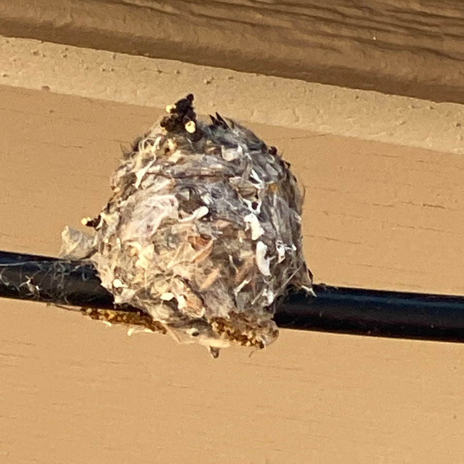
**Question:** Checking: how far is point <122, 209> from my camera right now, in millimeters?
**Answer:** About 287 mm

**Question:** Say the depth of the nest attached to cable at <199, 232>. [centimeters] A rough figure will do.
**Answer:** About 28 cm

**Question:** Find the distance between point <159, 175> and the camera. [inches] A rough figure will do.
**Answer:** About 11 in

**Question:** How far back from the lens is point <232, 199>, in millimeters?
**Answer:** About 286 mm

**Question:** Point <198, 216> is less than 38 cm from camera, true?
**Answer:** Yes

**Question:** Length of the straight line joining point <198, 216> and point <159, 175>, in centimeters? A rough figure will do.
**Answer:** About 2 cm

